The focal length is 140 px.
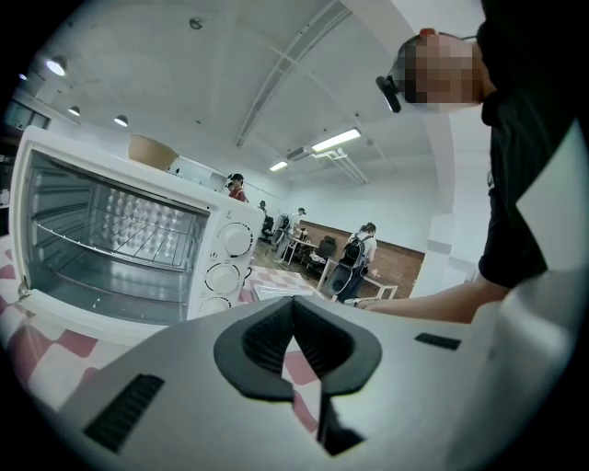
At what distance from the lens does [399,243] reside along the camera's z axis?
7.607ft

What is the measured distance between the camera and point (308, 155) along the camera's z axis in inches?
122.57

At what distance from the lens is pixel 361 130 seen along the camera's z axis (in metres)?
2.028

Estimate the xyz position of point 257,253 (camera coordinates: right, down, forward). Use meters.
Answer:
(-0.985, 0.621, 3.845)

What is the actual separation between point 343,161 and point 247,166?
3.997m

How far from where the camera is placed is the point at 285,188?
19.464 feet

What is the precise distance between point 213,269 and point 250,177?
19.255ft

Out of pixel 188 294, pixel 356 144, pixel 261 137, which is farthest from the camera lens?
pixel 261 137

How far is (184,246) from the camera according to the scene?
0.348 metres

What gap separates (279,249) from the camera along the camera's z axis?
12.161 ft

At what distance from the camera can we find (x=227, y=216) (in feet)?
0.614

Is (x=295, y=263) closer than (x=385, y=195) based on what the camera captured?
No

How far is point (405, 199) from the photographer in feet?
7.792

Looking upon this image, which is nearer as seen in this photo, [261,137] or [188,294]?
[188,294]

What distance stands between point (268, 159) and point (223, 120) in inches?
93.05

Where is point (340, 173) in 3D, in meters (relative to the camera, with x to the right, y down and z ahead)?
(1.475, -1.792, 3.961)

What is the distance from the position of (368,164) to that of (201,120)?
5.693 meters
